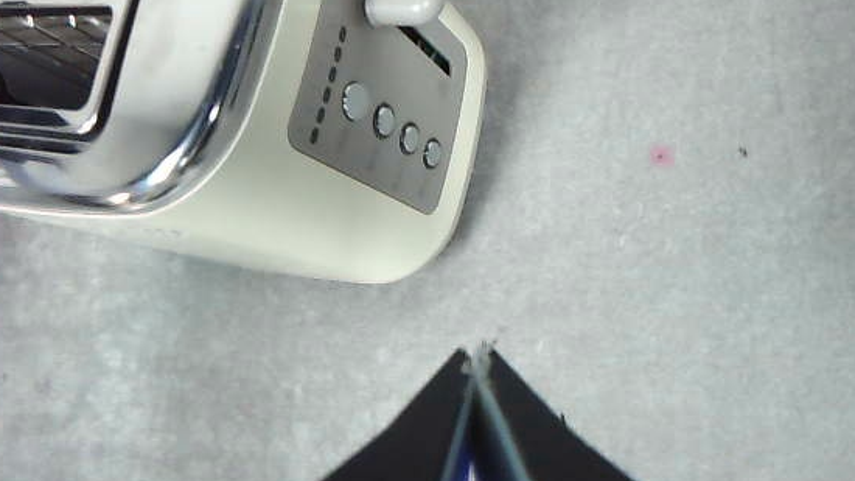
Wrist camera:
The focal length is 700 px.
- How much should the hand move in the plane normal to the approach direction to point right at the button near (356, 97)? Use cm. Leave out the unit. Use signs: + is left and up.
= (+4.8, +2.3)
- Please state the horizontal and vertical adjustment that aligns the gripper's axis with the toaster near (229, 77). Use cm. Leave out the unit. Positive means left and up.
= (+7.8, +3.8)
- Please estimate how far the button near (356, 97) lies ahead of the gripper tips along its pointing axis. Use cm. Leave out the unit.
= 14.5
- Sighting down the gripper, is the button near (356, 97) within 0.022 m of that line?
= no
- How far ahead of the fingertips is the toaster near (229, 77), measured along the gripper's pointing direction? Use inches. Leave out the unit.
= 3.9
